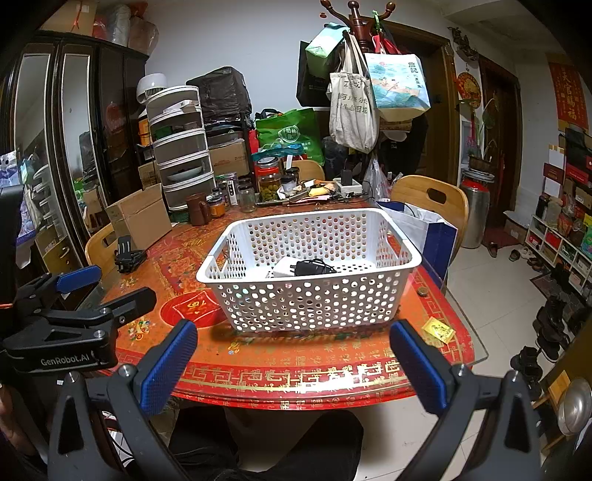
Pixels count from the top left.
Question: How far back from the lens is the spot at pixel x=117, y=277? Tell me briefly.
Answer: About 0.579 m.

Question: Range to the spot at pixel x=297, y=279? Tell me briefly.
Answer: The camera is 0.278 m from the spot at pixel x=297, y=279.

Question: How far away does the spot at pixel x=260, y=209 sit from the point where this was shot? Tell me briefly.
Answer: Roughly 0.899 m from the viewpoint.

